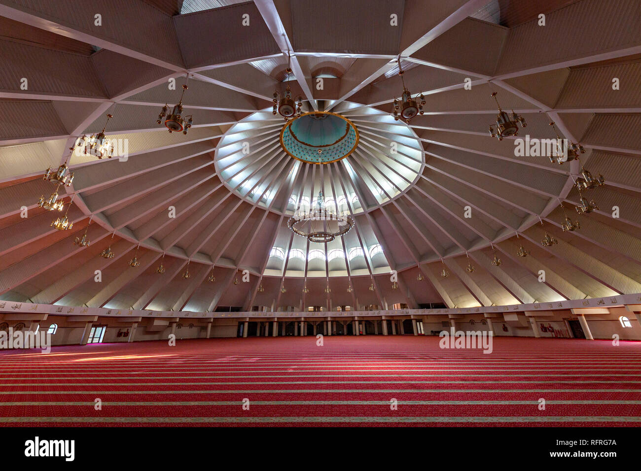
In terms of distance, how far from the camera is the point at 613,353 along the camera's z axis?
8.83 metres

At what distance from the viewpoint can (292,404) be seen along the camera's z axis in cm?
343

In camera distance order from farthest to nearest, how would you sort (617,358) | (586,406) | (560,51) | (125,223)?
(125,223) > (617,358) > (560,51) > (586,406)

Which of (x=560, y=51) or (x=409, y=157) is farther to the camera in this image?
(x=409, y=157)

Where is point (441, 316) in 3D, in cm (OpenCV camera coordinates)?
(1136, 756, 2464)

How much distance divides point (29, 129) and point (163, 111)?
4332 mm

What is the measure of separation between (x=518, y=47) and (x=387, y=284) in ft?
70.4

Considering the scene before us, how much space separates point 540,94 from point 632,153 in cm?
452

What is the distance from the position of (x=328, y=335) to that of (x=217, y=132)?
74.5ft

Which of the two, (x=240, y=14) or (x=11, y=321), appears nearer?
(x=240, y=14)

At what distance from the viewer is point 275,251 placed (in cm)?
2473

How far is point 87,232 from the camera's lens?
12.8 meters

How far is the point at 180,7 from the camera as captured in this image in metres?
5.93

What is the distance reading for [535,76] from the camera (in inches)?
280

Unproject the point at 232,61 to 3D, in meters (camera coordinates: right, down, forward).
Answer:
(-2.04, -4.06, 6.12)

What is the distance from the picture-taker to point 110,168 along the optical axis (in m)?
10.8

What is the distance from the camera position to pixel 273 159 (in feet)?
55.6

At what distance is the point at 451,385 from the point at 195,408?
12.8 ft

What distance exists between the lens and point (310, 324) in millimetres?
28719

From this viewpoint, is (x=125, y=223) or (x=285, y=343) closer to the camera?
(x=125, y=223)

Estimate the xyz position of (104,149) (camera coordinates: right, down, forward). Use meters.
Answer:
(-5.55, -2.21, 6.74)

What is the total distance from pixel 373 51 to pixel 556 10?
3.94 meters

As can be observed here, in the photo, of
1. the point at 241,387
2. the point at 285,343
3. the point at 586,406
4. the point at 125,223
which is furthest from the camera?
the point at 285,343
